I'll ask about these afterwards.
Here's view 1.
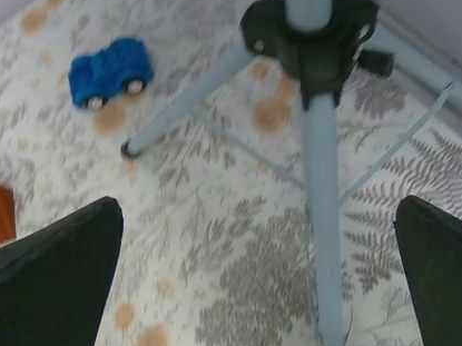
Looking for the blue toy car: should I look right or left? left
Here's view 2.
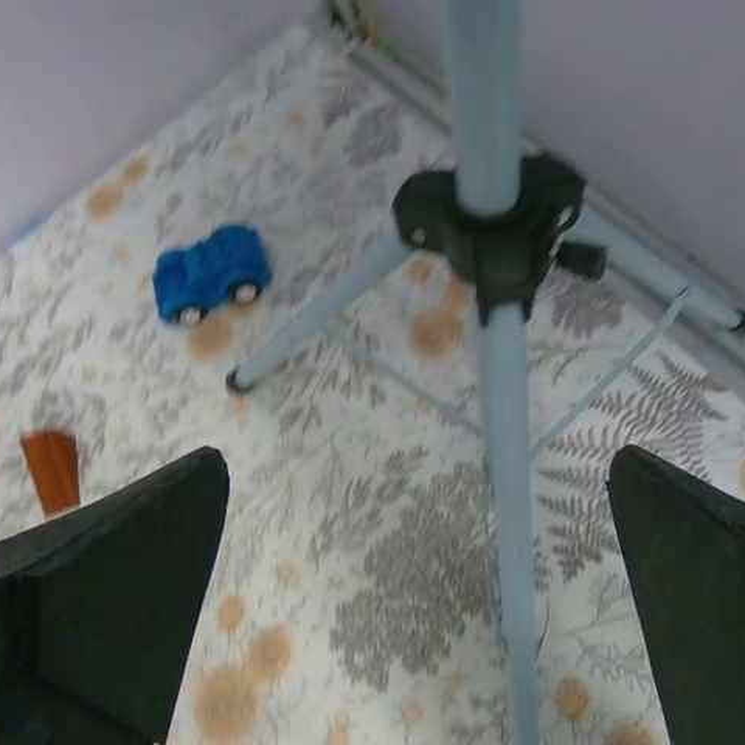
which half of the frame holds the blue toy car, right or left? left
